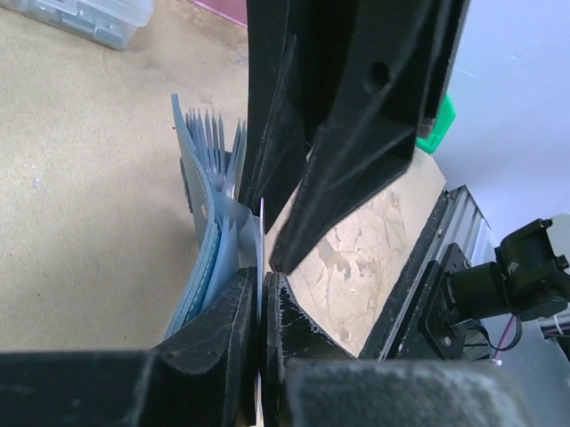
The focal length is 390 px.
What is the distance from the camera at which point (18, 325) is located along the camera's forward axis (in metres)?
0.176

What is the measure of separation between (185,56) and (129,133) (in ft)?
0.352

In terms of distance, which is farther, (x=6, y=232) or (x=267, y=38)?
(x=6, y=232)

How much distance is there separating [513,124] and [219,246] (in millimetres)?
661

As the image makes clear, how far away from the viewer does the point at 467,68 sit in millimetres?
636

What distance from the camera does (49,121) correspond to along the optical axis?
223mm

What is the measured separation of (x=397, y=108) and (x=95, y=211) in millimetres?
175

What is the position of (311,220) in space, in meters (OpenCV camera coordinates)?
(0.010, 0.002, 0.143)

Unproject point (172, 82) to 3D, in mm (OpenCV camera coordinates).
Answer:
(-90, -104, 304)

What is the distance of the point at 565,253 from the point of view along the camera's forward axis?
1.220ft

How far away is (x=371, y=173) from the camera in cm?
16.9

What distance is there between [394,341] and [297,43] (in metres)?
0.326

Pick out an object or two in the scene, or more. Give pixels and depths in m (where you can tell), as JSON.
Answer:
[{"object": "card holder", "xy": [207, 213], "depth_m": 0.144}, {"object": "clear plastic box", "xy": [78, 13]}]

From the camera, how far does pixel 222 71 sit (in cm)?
35.3

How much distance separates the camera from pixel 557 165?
62.8 cm

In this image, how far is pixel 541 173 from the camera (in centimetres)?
64.5

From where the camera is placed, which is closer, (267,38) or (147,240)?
(267,38)

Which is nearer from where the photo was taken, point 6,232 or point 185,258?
point 6,232
